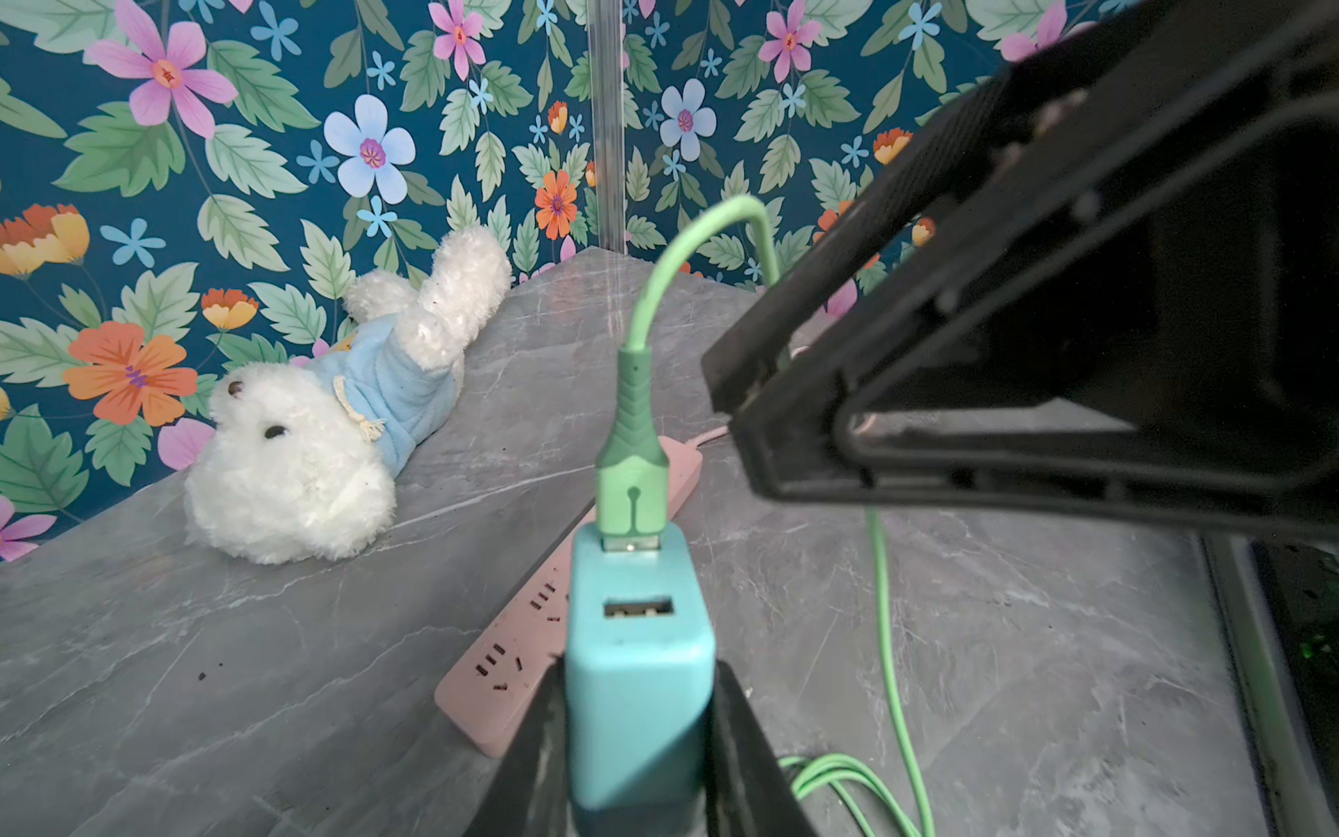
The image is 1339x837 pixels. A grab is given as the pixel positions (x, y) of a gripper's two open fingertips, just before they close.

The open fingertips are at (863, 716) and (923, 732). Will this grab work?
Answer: No

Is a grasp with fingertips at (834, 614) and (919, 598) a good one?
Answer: Yes

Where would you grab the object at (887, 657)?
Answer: [[842, 626], [923, 644]]

